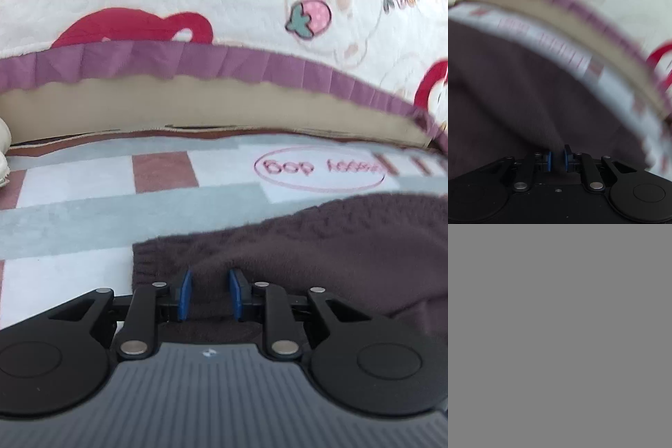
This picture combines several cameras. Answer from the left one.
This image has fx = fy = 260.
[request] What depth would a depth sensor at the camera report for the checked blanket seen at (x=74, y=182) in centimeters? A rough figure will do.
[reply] 26
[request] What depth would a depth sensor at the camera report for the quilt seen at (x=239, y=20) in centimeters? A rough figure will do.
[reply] 23
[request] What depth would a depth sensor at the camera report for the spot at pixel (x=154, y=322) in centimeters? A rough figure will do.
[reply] 7
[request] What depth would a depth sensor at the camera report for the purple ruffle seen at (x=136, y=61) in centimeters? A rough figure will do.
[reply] 23
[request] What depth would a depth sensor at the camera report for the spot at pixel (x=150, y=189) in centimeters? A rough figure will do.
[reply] 28
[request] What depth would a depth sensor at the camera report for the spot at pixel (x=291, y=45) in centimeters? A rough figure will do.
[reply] 27
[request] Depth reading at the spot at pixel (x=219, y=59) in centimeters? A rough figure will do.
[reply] 26
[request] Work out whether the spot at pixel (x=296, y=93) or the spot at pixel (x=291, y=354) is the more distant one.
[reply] spot at pixel (x=296, y=93)
